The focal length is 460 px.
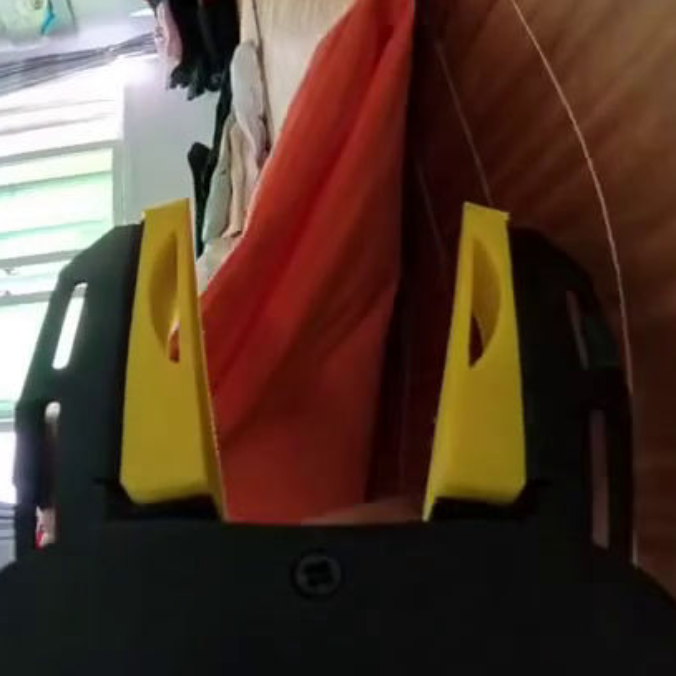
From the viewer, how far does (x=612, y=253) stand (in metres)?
0.122

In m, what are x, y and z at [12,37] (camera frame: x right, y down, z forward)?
(-1.941, -1.624, 1.889)

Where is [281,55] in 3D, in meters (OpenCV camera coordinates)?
(-0.085, -0.414, 0.594)

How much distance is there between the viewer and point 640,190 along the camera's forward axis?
10.5 centimetres

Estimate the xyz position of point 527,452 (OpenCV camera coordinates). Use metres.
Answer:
(0.029, 0.019, 0.070)

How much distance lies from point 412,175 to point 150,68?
2.759 metres

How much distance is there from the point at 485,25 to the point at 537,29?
0.034m

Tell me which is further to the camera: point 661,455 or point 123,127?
point 123,127

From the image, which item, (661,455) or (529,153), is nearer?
(661,455)

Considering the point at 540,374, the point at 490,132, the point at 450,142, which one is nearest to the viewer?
the point at 540,374

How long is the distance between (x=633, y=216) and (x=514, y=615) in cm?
10.7

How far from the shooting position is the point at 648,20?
0.084 m

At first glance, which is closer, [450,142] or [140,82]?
[450,142]

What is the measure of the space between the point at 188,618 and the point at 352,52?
0.199m

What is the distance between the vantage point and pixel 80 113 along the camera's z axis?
224.4 centimetres

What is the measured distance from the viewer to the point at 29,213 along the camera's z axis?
214.8 centimetres

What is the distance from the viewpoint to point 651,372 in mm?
110

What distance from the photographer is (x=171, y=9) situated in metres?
1.216

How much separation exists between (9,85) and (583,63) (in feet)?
10.411

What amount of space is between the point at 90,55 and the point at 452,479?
3060 mm

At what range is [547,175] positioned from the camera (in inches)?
5.66

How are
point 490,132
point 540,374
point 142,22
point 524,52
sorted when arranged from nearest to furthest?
1. point 540,374
2. point 524,52
3. point 490,132
4. point 142,22

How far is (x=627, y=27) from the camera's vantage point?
92 millimetres
